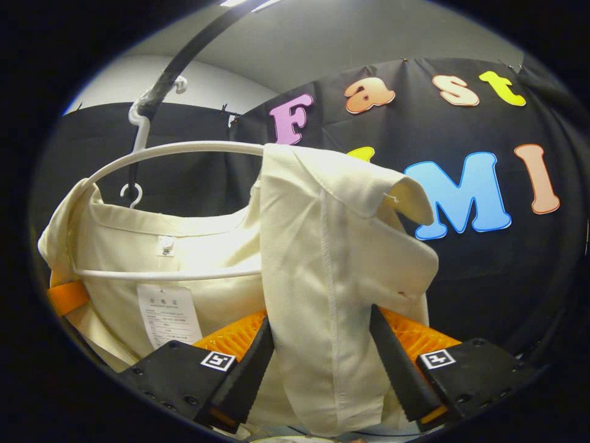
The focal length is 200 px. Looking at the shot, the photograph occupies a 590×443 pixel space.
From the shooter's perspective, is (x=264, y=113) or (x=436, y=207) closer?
(x=436, y=207)

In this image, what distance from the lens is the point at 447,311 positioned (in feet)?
1.61

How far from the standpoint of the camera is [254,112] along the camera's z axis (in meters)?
1.03

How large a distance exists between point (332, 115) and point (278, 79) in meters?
1.83

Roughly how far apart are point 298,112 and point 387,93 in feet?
1.48

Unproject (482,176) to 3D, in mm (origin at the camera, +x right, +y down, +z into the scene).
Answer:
(606, -181, 410)

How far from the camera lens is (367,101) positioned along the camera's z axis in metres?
0.66

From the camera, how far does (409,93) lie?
21.13 inches

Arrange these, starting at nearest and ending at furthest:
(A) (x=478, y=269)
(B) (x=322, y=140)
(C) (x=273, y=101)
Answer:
(A) (x=478, y=269), (B) (x=322, y=140), (C) (x=273, y=101)

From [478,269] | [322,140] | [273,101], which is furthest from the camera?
[273,101]

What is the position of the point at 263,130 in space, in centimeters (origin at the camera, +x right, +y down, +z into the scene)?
(-19.4, -58.4, 100.1)

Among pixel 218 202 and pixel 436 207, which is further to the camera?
pixel 218 202

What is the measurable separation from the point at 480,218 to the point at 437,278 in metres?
0.28

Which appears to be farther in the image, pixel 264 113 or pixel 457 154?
pixel 264 113

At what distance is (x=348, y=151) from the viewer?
72.3cm

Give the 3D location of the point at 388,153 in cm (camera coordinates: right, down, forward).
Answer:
(33.6, -29.0, 62.6)

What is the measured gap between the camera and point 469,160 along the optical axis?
0.43 m

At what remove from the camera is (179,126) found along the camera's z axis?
0.85 metres

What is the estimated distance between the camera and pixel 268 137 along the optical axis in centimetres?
98.8

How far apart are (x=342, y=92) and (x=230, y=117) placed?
0.77 metres

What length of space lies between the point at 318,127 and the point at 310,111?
0.13 m

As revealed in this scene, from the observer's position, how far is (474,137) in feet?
1.33

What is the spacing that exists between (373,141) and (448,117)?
0.33 meters
